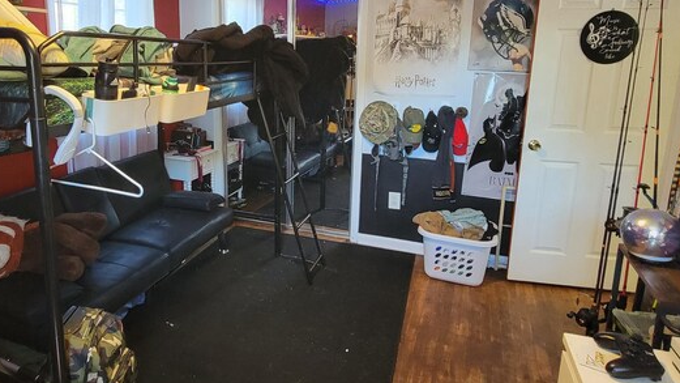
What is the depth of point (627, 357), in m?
1.281
